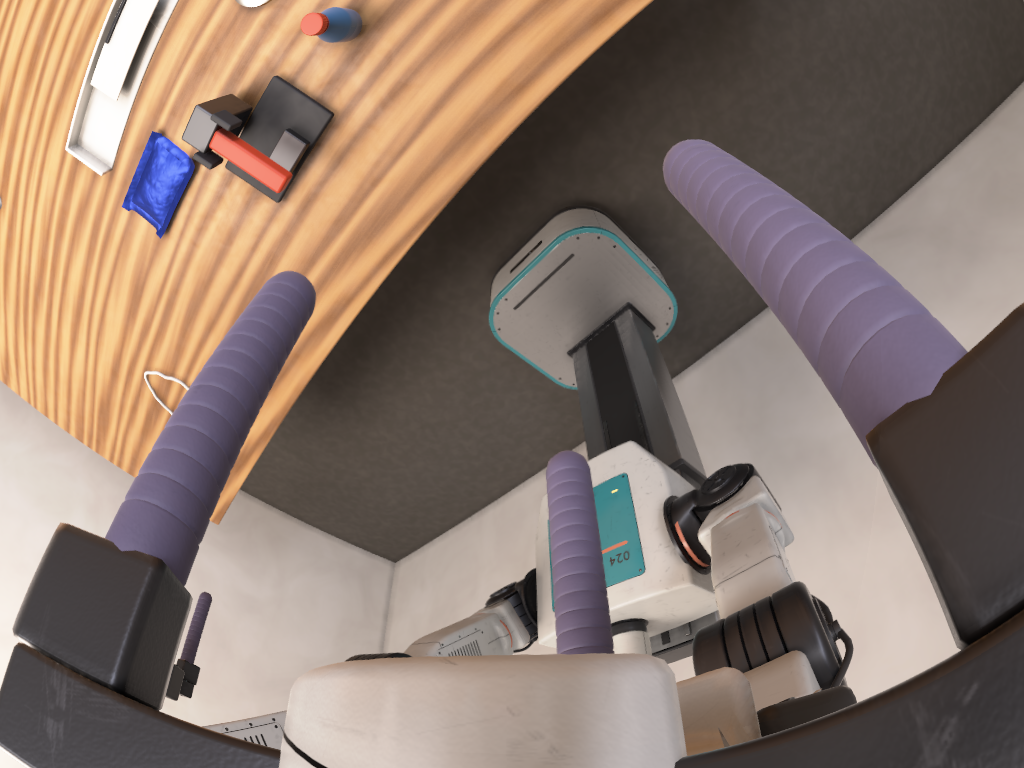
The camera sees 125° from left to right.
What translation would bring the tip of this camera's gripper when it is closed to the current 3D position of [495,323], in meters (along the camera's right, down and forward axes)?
(-0.051, -0.165, 1.293)

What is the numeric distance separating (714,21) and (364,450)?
2270 millimetres

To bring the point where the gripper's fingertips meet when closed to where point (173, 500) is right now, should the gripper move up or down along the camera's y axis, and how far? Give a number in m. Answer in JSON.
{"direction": "down", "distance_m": 0.040}

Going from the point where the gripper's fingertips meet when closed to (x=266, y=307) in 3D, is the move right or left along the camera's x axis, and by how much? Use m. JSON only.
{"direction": "left", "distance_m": 0.063}

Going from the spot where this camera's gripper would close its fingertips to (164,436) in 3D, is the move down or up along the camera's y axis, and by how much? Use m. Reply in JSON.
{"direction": "down", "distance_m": 0.030}

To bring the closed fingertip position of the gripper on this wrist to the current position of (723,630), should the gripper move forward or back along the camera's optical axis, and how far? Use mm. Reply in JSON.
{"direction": "forward", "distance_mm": 156}

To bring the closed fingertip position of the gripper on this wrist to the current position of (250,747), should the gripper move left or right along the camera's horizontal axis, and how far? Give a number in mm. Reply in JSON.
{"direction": "left", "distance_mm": 32}

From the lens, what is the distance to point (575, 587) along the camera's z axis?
0.430 feet

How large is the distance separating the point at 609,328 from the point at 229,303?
104.1cm

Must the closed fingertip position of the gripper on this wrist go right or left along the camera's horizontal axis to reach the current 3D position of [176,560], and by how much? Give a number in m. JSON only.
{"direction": "left", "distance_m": 0.056}

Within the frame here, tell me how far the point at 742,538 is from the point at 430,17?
763 millimetres

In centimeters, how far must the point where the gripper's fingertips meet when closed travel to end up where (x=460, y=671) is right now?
11.3

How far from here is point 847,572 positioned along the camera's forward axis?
3.154 feet

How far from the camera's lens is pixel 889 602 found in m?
0.82

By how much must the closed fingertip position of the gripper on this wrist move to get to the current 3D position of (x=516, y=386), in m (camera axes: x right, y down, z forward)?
(0.018, 0.030, 1.805)

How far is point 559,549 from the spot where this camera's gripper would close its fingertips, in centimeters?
7.4

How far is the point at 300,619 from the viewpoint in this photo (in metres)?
2.28

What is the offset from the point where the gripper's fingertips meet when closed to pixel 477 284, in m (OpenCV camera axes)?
(-0.122, -0.331, 1.492)

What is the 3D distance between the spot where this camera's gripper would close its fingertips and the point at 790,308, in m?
0.09

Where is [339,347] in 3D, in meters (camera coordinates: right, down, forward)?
(-0.695, -0.147, 1.806)
